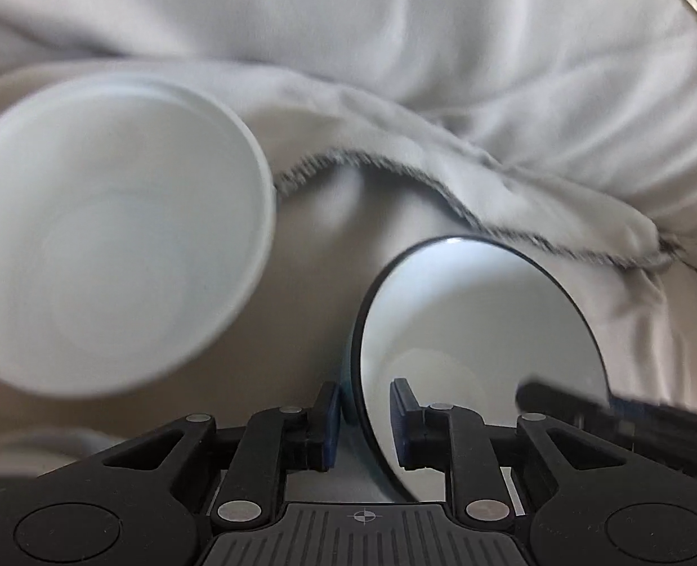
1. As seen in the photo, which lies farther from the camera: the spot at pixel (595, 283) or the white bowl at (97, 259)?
the spot at pixel (595, 283)
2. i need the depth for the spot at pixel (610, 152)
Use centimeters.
36.0cm
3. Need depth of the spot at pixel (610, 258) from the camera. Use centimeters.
35.0cm
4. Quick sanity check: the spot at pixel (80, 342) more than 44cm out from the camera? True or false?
false
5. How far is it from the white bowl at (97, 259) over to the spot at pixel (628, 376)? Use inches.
15.8in
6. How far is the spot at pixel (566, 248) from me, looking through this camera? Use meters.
0.341m
